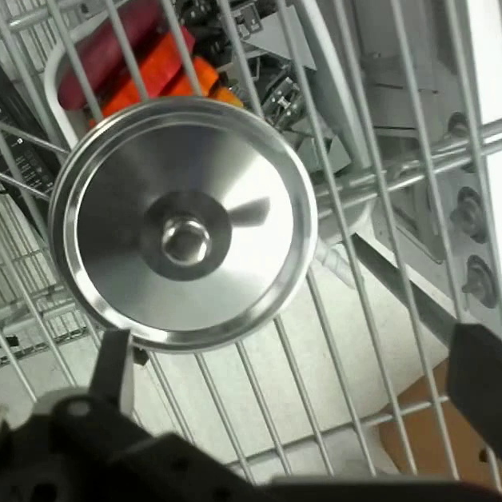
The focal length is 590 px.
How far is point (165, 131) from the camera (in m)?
0.218
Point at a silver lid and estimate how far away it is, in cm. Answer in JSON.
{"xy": [133, 264], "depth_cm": 23.0}
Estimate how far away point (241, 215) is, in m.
0.225
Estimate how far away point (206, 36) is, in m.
0.604
